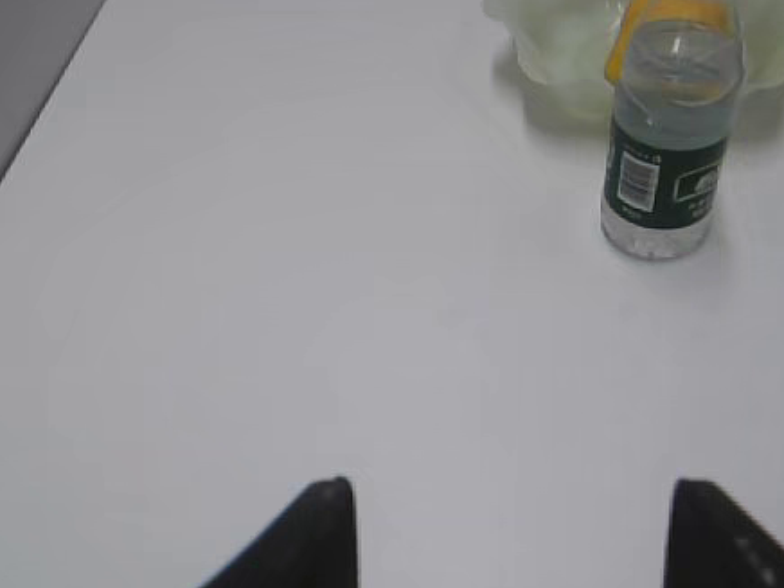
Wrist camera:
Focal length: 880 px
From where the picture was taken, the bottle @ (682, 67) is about 394 millimetres away.
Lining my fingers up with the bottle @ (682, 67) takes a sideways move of 81 millimetres right.
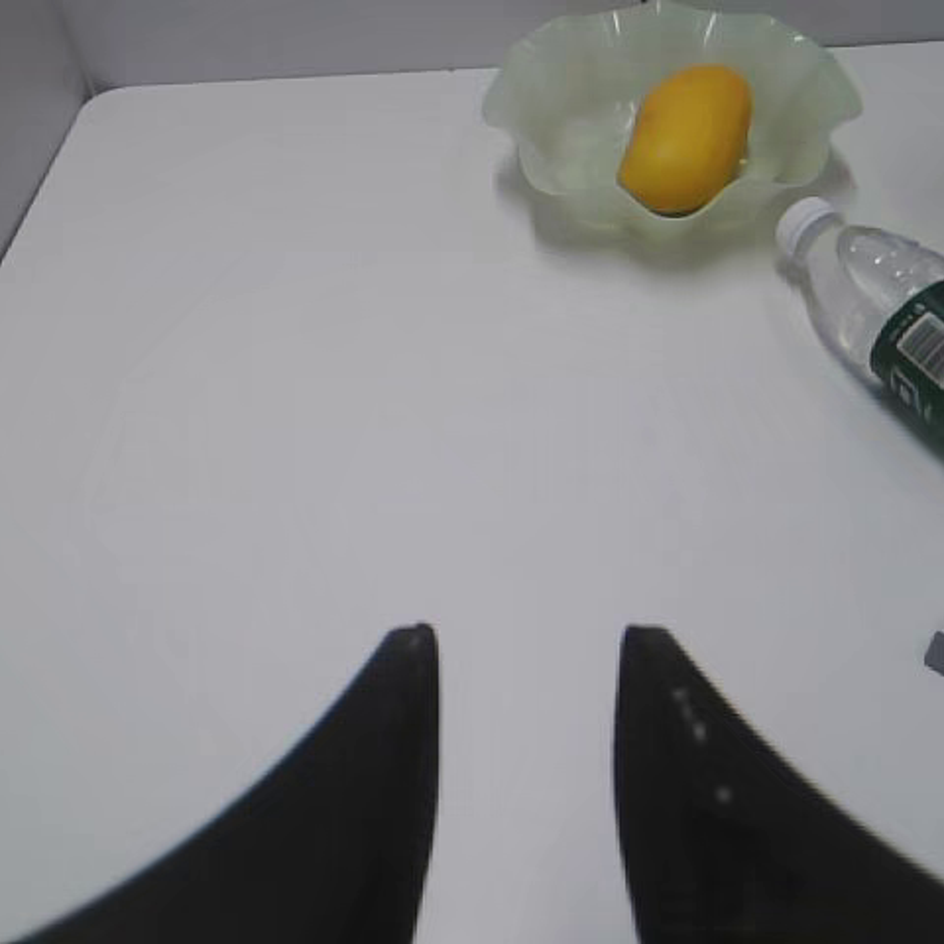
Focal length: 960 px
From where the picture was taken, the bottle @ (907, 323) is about 430 millimetres away.
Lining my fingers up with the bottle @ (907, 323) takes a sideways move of 174 millimetres right.
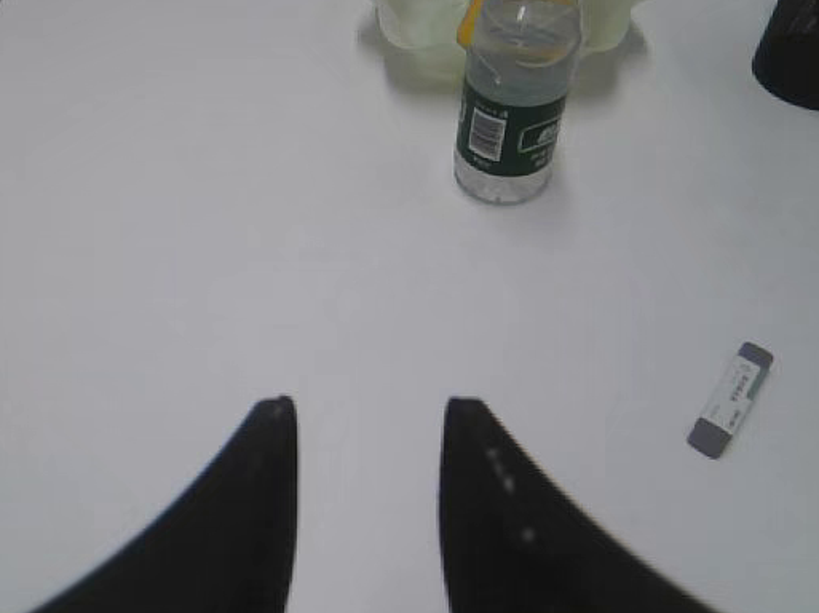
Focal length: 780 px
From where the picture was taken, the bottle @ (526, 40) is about 395 millimetres away.
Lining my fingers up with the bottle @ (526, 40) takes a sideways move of 84 millimetres right.
